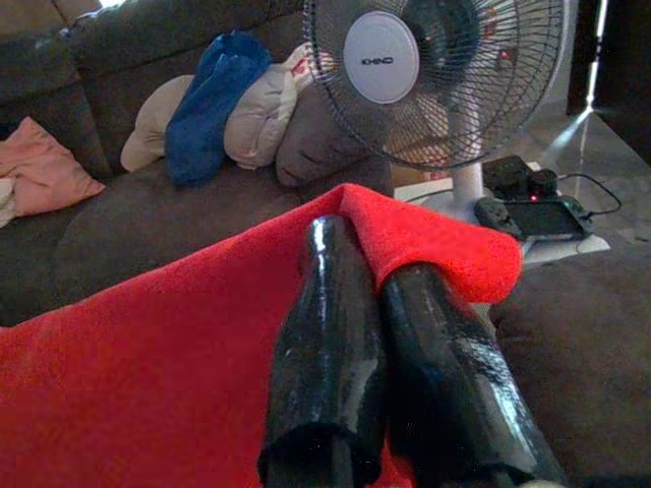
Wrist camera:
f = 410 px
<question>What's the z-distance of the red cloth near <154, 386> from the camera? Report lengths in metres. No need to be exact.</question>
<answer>0.12 metres</answer>
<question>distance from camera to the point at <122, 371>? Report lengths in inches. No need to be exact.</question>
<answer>5 inches</answer>
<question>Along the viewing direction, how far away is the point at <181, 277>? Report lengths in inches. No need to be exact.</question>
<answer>5 inches</answer>
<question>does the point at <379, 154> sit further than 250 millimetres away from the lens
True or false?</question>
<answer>true</answer>
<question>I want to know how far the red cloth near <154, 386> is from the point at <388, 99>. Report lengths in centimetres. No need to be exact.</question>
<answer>43 centimetres</answer>
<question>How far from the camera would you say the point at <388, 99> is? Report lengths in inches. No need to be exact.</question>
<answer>19 inches</answer>
